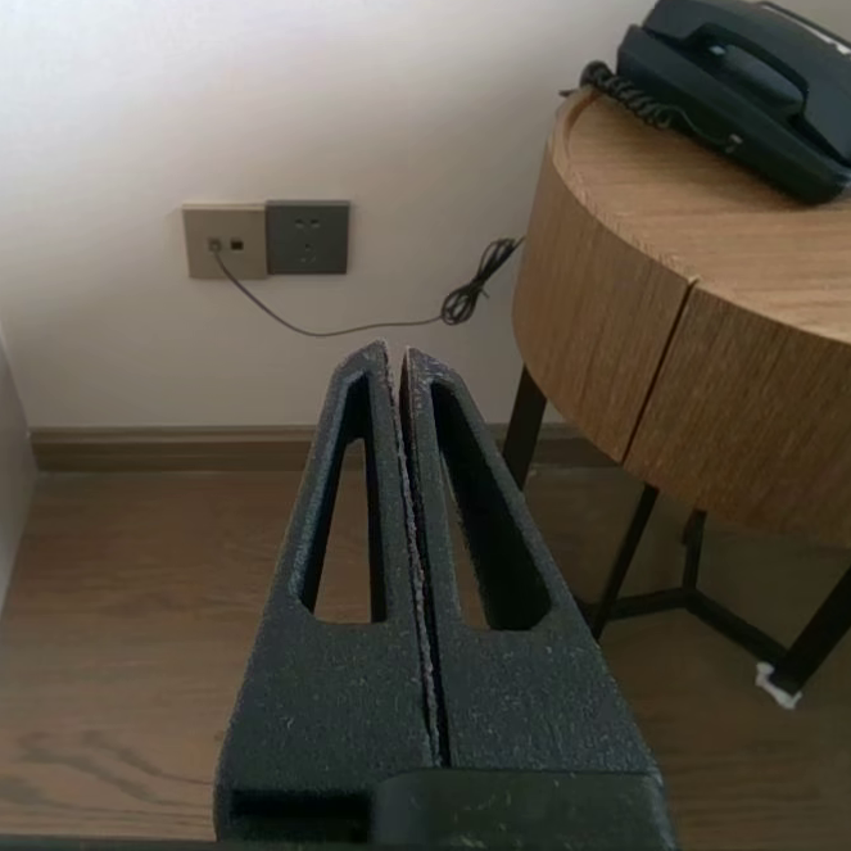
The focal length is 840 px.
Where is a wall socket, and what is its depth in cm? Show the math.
Pixel: (226, 226)
Endpoints: (187, 243), (266, 241)
Size in pixels = √((266 − 187)² + (243 − 241)²) = 79 px
Physical size ≈ 8.8 cm
Distance = focal length × physical size ÷ size in pixels = 840 × 8.8 ÷ 79 = 93.6 cm
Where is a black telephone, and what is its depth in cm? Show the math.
Pixel: (831, 117)
Endpoints: (760, 174), (813, 25)
Size in pixels = √((813 − 760)² + (174 − 25)²) = 158 px
Physical size ≈ 10.3 cm
Distance = focal length × physical size ÷ size in pixels = 840 × 10.3 ÷ 158 = 54.8 cm
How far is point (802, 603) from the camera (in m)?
1.012
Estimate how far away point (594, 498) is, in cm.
112.5
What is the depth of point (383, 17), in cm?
75.8
